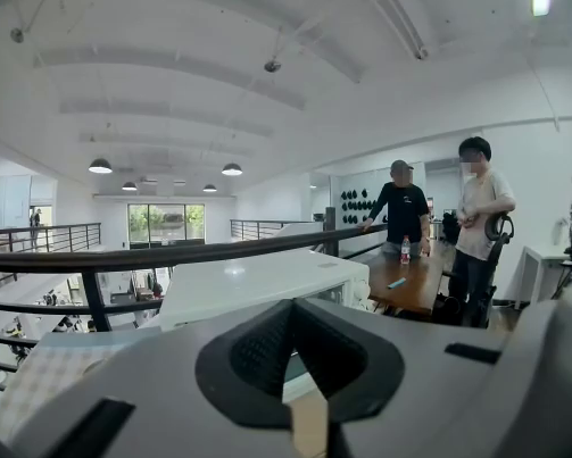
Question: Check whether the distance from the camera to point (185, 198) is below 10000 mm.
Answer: Yes

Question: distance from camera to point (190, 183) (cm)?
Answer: Depth: 563.4 cm.

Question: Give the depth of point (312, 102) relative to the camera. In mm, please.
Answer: 3138 mm or so.

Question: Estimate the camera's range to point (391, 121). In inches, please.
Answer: The depth is 79.1 in.

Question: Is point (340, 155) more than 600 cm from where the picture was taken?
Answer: No

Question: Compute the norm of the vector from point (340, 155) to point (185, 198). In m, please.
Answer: roughly 5.509 m

